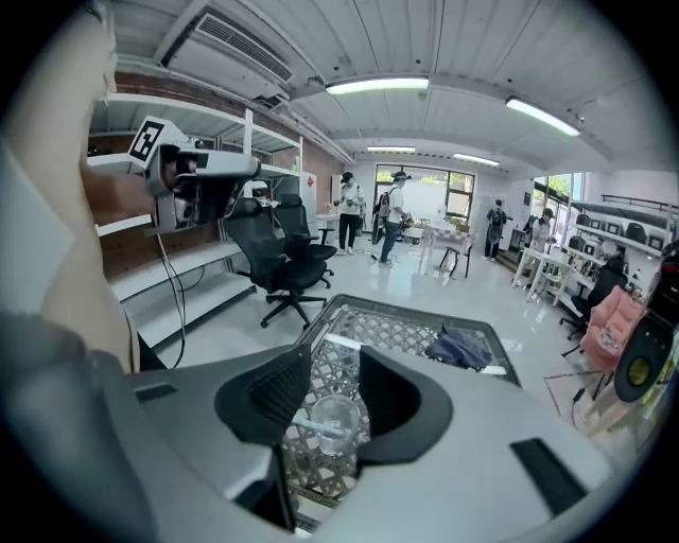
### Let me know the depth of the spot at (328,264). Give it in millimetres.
2880 mm

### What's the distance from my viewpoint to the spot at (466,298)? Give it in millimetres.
1917 mm

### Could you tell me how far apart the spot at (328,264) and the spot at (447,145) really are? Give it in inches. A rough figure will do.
160 in

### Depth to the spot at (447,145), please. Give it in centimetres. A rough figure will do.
288 cm

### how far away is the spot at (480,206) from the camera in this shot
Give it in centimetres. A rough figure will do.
396 cm

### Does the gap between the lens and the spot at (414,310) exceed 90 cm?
No

